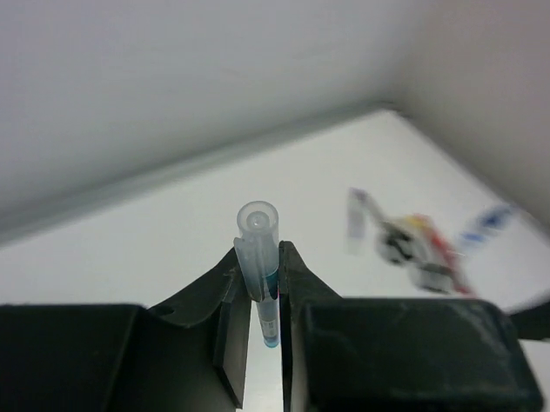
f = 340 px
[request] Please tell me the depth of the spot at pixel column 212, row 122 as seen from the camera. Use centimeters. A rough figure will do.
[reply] I'd estimate 62 cm.
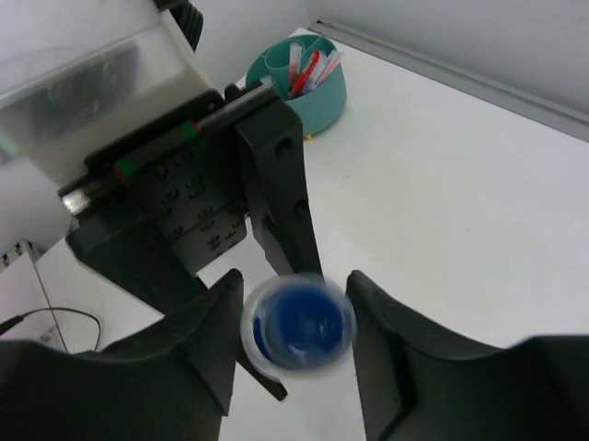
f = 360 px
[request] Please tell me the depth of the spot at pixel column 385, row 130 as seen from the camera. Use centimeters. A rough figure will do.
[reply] I'd estimate 55 cm.
